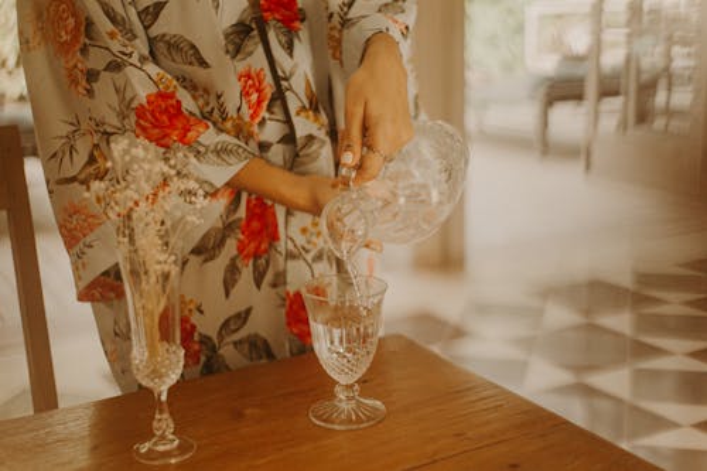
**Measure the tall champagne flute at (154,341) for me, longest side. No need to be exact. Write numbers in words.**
twenty centimetres

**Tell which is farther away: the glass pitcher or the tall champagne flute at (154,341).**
the glass pitcher

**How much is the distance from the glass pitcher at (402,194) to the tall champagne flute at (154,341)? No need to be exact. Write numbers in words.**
thirty-one centimetres

